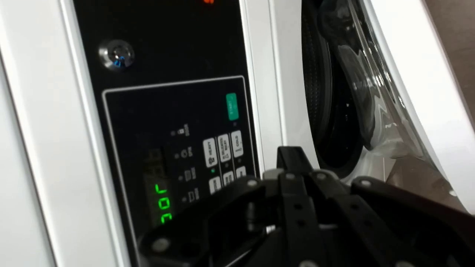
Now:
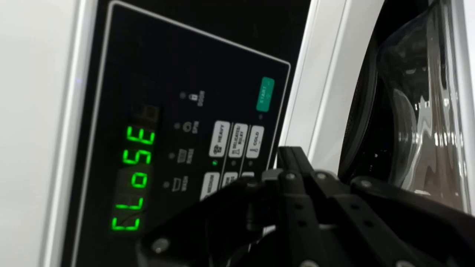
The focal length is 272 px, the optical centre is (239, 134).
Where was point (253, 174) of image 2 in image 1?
[244, 168]
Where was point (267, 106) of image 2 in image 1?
[237, 114]
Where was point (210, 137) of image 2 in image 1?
[203, 154]
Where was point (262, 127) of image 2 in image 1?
[238, 131]
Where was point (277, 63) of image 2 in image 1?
[233, 80]
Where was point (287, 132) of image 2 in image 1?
[259, 126]
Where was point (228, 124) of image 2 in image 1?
[212, 139]
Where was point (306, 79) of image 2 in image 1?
[259, 80]
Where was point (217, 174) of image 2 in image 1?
[218, 178]
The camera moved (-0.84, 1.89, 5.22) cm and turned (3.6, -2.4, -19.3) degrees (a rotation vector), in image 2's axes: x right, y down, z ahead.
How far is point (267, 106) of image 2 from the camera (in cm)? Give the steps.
Same point in image 1: (237, 114)
Lens distortion: small
With the camera's turn undone = (237, 114) rotated by (-3.6, 2.4, 19.3) degrees = (252, 133)
Disparity in y = 133 - 106 = 27 px
Pixels from centre = 133 - 134 = -1 px
Depth = (focal length * move down - pixels from centre * move ahead) / disparity = (272 * 1.89 - (-1) * 5.22) / 27 = (514.08 - (-5.22)) / 27 = 519.3 / 27 = 19.2 cm
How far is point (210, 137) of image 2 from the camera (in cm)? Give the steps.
Same point in image 1: (203, 154)
Lens distortion: small
With the camera's turn undone = (203, 154) rotated by (-3.6, 2.4, 19.3) degrees = (207, 160)
Disparity in y = 160 - 137 = 23 px
Pixels from centre = 160 - 134 = 26 px
Depth = (focal length * move down - pixels from centre * move ahead) / disparity = (272 * 1.89 - 26 * 5.22) / 23 = (514.08 - 135.72) / 23 = 378.36 / 23 = 16.5 cm
